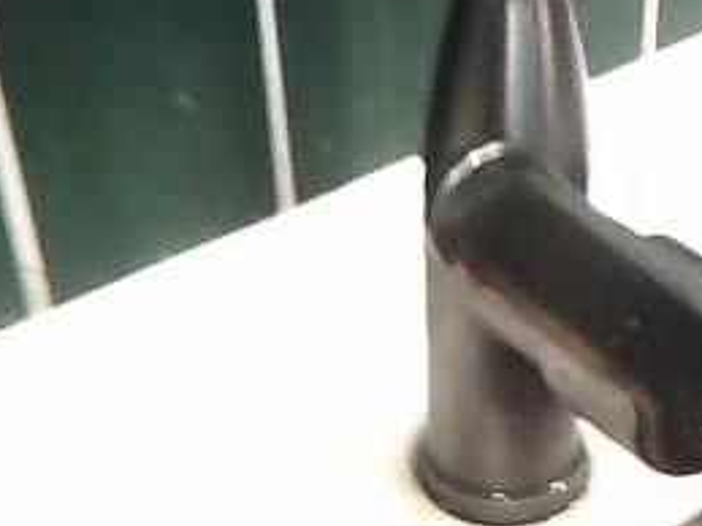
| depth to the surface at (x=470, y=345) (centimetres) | 29.7 |
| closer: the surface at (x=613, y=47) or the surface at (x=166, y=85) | surface at (x=166, y=85) |
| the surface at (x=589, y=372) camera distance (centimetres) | 24.9 |
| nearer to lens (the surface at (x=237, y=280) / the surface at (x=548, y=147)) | surface at (x=548, y=147) |
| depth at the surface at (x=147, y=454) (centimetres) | 34.1 |
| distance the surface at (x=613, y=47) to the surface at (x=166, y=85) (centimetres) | 17.9 |
